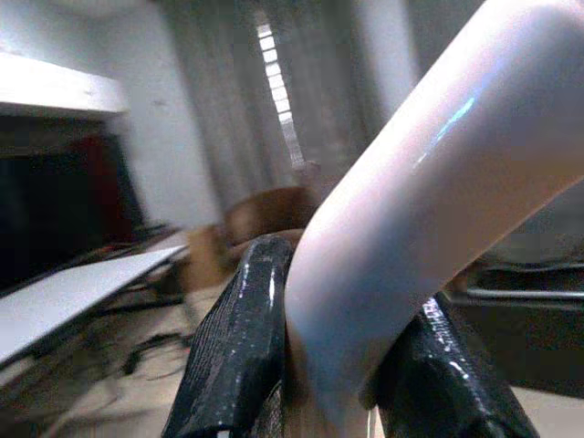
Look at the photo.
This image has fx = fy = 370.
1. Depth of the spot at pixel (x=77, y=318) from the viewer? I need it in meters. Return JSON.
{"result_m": 0.935}
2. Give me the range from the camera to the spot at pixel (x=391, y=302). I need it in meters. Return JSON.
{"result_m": 0.059}
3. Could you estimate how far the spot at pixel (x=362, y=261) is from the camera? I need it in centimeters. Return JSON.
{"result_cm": 5.8}
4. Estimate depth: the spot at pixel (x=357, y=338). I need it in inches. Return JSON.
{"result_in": 2.4}
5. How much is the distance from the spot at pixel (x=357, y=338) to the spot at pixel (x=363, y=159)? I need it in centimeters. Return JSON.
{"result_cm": 3.0}
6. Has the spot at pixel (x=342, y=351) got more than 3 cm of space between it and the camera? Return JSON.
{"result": true}
